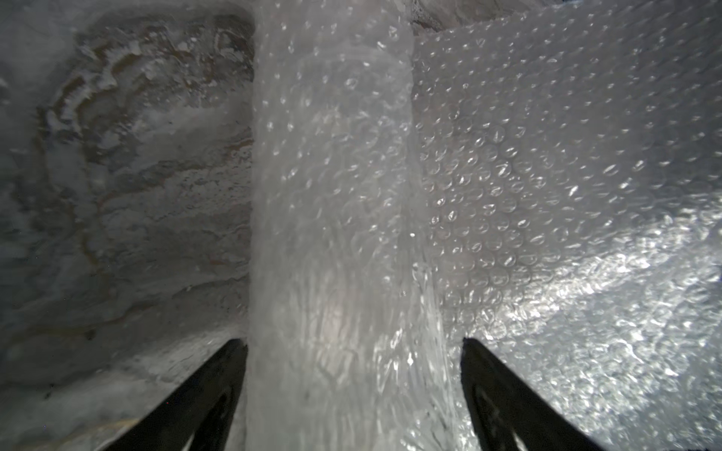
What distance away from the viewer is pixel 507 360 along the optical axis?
167 millimetres

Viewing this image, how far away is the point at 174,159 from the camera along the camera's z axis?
12.5cm

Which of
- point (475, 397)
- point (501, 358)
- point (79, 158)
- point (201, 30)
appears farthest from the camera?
point (501, 358)

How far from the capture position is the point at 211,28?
0.136 m

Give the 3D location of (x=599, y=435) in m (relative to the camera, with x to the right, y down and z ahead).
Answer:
(0.166, 0.140, 0.172)

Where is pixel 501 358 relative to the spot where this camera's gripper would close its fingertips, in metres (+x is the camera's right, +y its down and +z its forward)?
(0.095, 0.037, 0.070)

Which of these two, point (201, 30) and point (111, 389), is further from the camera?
point (201, 30)

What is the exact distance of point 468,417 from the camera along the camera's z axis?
160 mm

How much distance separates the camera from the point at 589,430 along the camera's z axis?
0.171 meters

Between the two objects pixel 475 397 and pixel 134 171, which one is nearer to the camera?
pixel 475 397

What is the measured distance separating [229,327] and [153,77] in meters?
0.123

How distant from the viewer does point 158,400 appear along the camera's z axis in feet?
0.385

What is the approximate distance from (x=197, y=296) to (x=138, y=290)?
0.078 ft

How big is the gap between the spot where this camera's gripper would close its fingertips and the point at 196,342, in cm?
8.6

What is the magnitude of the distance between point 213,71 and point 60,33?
2.28 inches

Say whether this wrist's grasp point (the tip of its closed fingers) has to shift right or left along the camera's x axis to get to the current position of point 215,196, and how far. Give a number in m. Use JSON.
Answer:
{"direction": "left", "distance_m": 0.074}

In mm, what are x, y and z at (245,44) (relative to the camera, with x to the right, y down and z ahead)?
(-63, -91, 144)

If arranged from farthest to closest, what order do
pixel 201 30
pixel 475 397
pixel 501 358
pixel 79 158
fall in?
pixel 501 358, pixel 201 30, pixel 79 158, pixel 475 397

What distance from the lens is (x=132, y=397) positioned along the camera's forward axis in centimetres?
11.3

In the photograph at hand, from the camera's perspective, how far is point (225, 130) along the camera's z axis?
5.38 inches

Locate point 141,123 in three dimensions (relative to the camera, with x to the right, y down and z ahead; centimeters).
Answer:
(-10.2, -4.1, 12.0)

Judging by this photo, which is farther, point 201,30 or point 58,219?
point 201,30

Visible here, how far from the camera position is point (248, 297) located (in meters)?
0.138

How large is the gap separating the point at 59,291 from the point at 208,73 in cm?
11.4

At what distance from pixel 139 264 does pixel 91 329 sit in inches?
1.15

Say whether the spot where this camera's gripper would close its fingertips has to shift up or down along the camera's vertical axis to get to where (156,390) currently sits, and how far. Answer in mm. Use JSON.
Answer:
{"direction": "down", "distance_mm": 26}
